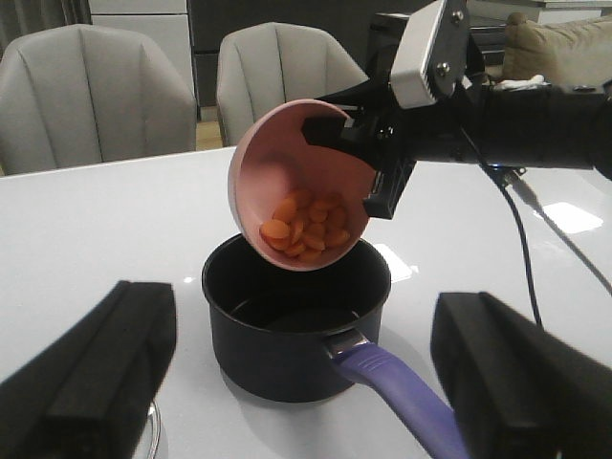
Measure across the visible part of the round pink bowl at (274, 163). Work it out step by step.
Actual size ≈ 12.8 cm
Edge pixels: (265, 115), (335, 260)
Apparent size = √((335 − 265)² + (260 − 115)²) = 161 px
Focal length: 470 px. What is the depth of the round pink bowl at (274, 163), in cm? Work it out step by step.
Depth = focal length × actual size ÷ apparent size = 470 × 12.8 ÷ 161 = 37.4 cm
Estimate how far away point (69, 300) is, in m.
0.514
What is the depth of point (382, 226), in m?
0.669
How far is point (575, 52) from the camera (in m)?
1.789
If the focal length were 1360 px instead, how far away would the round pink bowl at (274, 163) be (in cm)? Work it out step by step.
Depth = focal length × actual size ÷ apparent size = 1360 × 12.8 ÷ 161 = 108.1 cm
